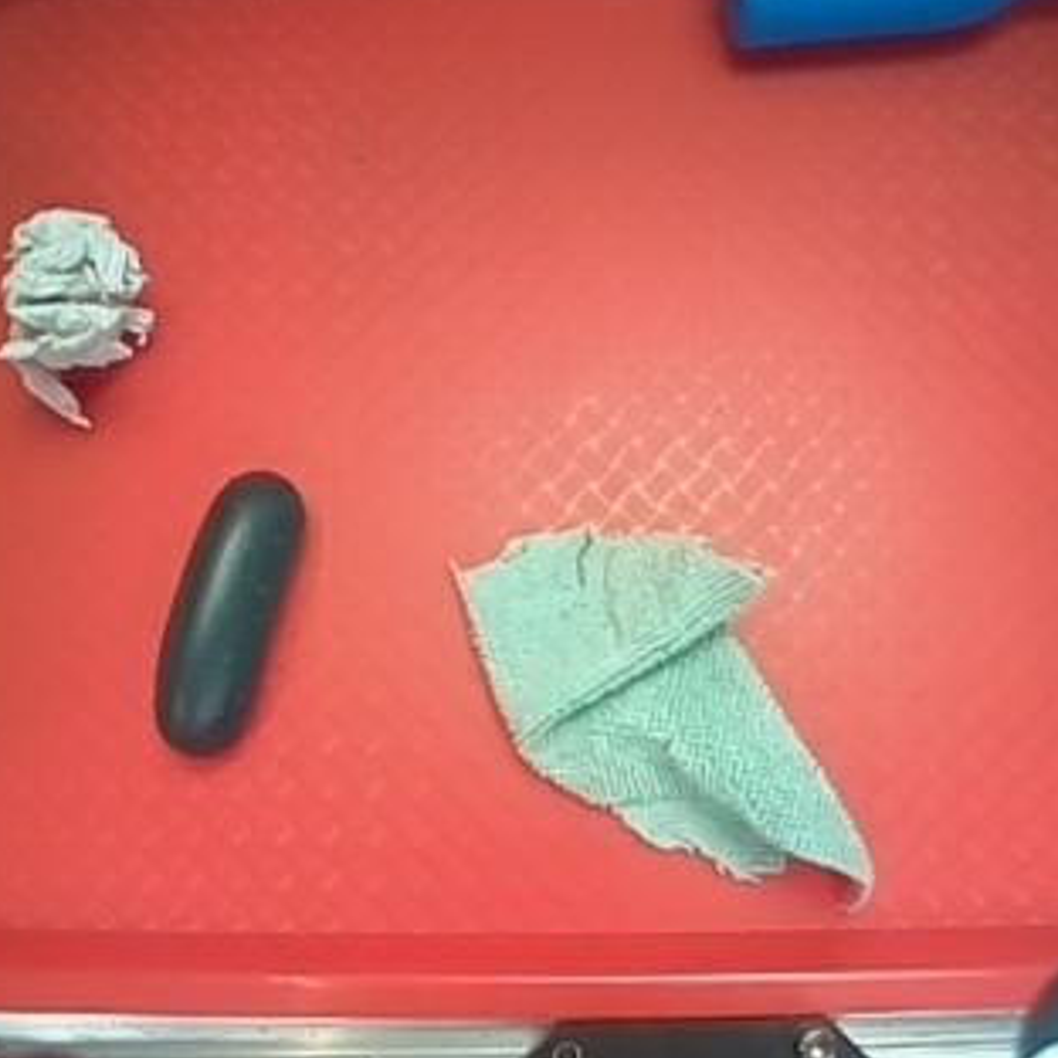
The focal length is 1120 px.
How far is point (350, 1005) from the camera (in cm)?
30.3
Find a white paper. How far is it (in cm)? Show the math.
Position in the image: (72, 300)
Opposite edges: (19, 375), (118, 229)
Span in pixels = √((118 - 19)² + (375 - 229)²) = 176 px
Actual span ≈ 5.2 cm
Distance = focal length · actual span / span in pixels = 1120 · 5.2 / 176 = 33.1 cm
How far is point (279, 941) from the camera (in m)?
0.319
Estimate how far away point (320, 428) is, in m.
0.335
